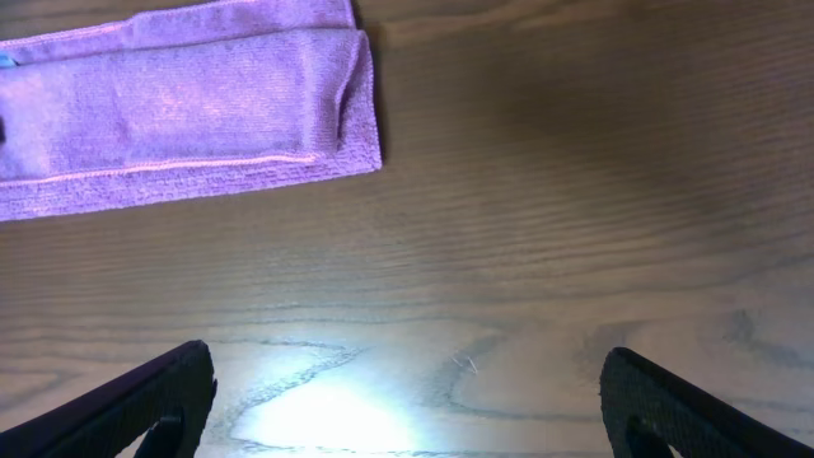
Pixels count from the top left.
(1) Measure the gap from the fingertips to the purple cloth at (199, 101).
Solution: ~23.5 centimetres
